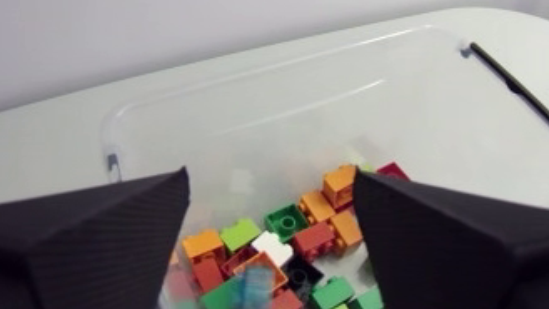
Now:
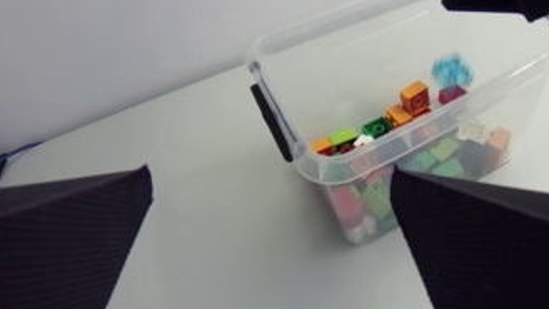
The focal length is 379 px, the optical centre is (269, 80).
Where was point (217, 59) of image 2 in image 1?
[88, 69]
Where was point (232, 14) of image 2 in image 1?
[112, 15]
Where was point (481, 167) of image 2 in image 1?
hidden
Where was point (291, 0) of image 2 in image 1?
[192, 6]
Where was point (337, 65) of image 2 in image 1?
[243, 146]
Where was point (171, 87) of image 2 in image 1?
[28, 97]
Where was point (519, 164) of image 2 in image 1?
hidden
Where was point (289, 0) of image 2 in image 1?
[190, 6]
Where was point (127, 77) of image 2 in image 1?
out of view
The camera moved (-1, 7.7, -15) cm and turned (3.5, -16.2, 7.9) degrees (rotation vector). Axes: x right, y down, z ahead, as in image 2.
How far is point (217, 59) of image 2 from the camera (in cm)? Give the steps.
Match in image 1: (88, 69)
Lens distortion: too large to triangulate
Depth by eye ≈ 66.8 cm
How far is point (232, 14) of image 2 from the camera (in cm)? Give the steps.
Match in image 1: (112, 15)
Lens distortion: too large to triangulate
Depth by eye ≈ 63.0 cm
